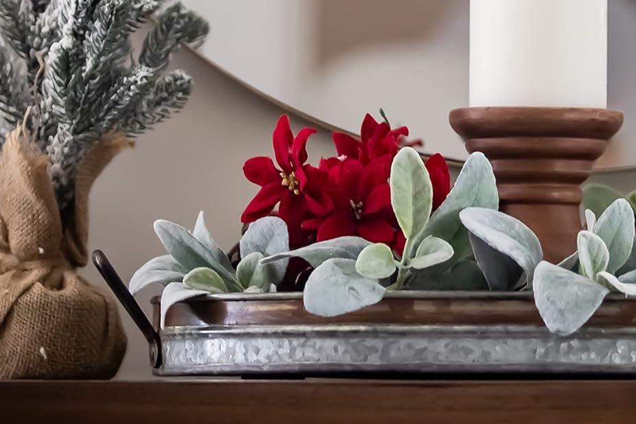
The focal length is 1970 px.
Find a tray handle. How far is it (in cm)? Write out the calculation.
Location: (129, 305)
Opposite edges: (95, 251), (162, 360)
Apparent size = √((162 - 95)² + (360 - 251)²) = 128 px
Physical size ≈ 7.0 cm
Depth = focal length · physical size / apparent size = 1970 · 7.0 / 128 = 107.7 cm
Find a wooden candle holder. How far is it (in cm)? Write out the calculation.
Location: (539, 162)
Opposite edges: (500, 106), (579, 226)
Apparent size = √((579 - 500)² + (226 - 106)²) = 144 px
Physical size ≈ 8.1 cm
Depth = focal length · physical size / apparent size = 1970 · 8.1 / 144 = 110.8 cm
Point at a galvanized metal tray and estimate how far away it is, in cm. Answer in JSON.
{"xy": [529, 338], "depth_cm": 99.1}
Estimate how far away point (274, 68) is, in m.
1.38
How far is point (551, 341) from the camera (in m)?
0.99
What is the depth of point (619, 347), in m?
0.99
